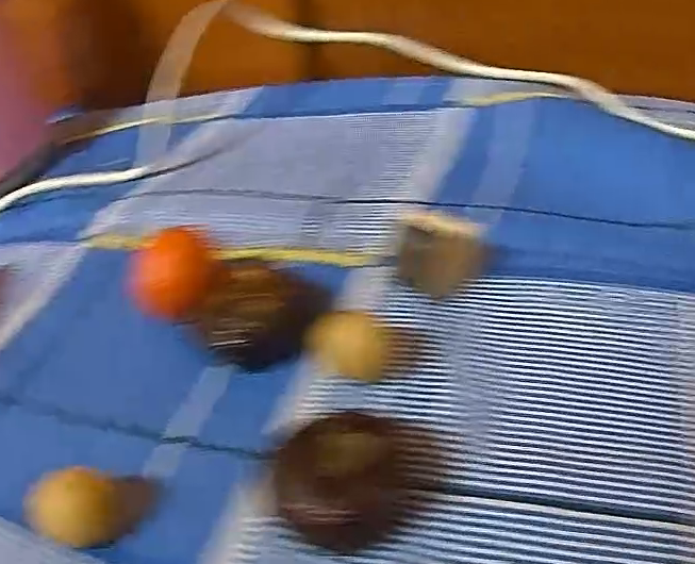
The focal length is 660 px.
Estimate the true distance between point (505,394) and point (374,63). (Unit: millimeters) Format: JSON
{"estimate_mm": 334}
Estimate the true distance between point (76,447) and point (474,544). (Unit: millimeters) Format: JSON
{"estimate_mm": 150}
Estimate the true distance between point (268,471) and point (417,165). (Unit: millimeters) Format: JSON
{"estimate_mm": 216}
